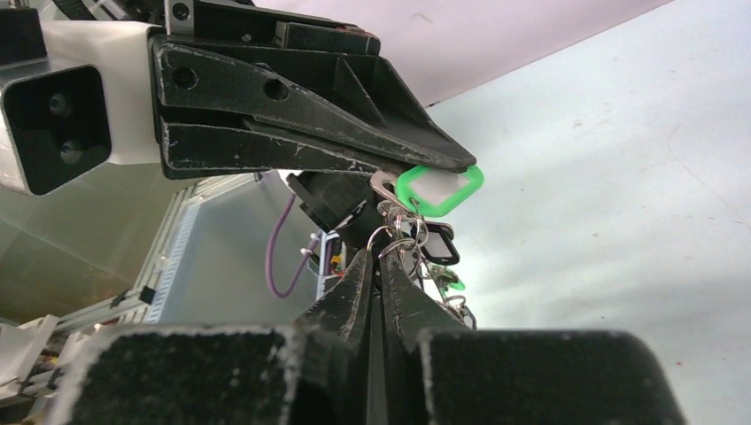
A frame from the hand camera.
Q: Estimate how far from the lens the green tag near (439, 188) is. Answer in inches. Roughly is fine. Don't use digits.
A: six inches
